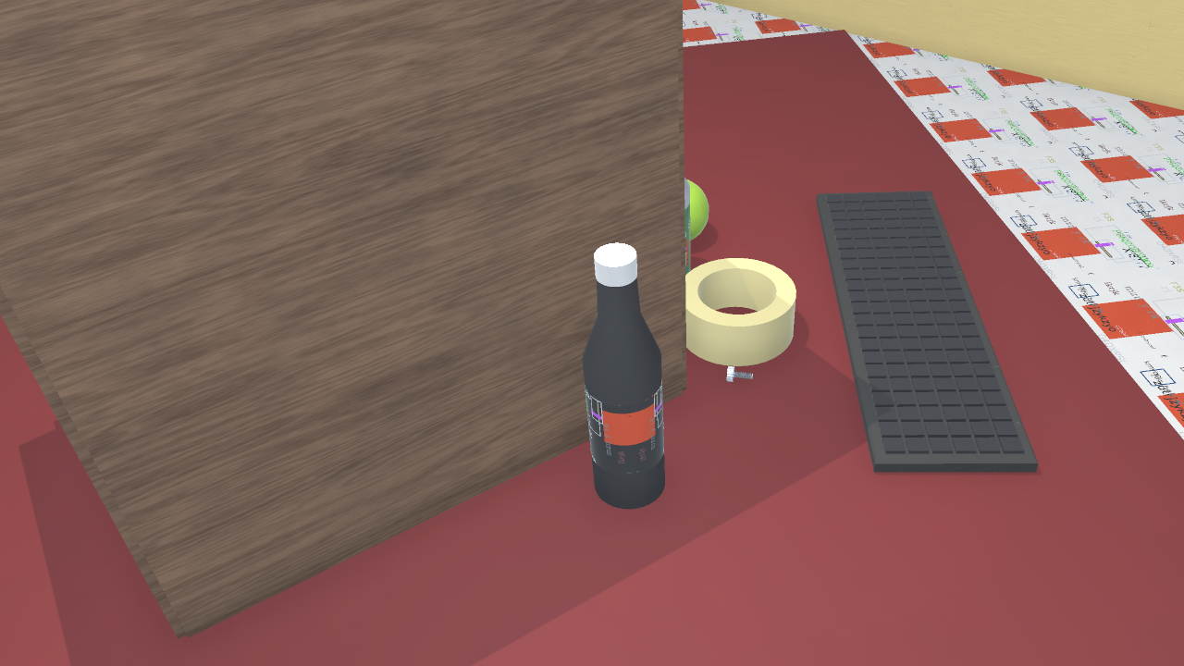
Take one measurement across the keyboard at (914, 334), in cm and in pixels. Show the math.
True size ≈ 13.4 cm
Edges: (847, 349), (981, 320)
Size in pixels = sqrt((981 - 847)^2 + (349 - 320)^2) = 137 px
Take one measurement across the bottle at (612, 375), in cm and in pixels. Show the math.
True size ≈ 5.7 cm
Edges: (584, 377), (661, 374)
Size in pixels = sqrt((661 - 584)^2 + (377 - 374)^2) = 77 px
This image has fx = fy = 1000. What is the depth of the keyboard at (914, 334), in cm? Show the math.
Depth = focal length * true size / size in pixels = 1000 * 13.4 / 137 = 97.8 cm
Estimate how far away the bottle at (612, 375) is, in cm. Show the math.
Depth = focal length * true size / size in pixels = 1000 * 5.7 / 77 = 74.0 cm
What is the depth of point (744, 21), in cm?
363.9
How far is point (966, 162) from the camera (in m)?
2.741
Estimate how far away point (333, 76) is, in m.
0.589
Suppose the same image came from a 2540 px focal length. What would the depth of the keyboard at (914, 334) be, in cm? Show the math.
Depth = focal length * true size / size in pixels = 2540 * 13.4 / 137 = 248.4 cm
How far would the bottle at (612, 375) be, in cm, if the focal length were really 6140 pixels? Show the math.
Depth = focal length * true size / size in pixels = 6140 * 5.7 / 77 = 454.5 cm
